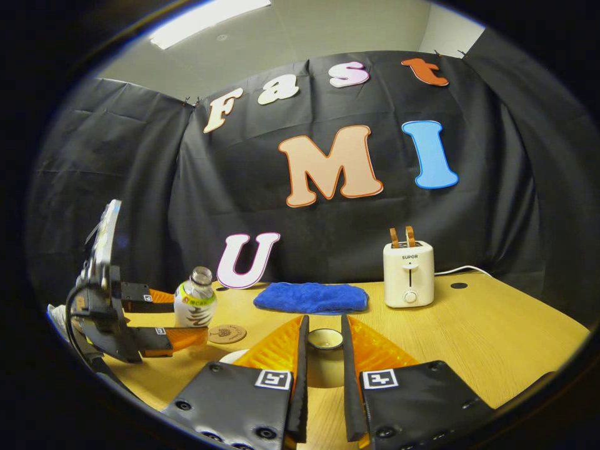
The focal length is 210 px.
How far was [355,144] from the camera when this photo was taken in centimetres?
71.5

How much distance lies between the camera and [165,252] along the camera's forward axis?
1044 mm

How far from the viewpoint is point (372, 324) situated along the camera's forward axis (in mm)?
376

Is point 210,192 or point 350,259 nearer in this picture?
point 350,259

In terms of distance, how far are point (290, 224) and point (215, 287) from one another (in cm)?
49.6

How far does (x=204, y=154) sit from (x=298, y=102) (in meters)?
0.633

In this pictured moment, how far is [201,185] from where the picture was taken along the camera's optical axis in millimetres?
1027

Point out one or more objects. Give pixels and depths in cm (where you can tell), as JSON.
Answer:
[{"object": "teacup lid", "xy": [325, 339]}, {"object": "blue cloth", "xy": [311, 297], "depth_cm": 54.7}, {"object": "coaster", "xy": [226, 333], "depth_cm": 38.7}, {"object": "toaster", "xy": [406, 274], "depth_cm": 40.4}]

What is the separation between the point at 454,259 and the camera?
0.559 metres

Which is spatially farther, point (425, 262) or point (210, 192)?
point (210, 192)

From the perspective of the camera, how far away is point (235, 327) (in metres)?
0.423

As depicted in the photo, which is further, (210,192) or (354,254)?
(210,192)

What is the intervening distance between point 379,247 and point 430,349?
51.5 centimetres

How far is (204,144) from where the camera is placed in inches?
41.94

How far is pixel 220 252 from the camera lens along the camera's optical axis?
0.964 metres

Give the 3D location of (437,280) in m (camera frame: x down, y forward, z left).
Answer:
(0.220, 0.548, -0.467)

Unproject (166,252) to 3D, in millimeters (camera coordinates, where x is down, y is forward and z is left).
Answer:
(182, 1052, 849)

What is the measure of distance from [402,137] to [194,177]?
43.91 inches
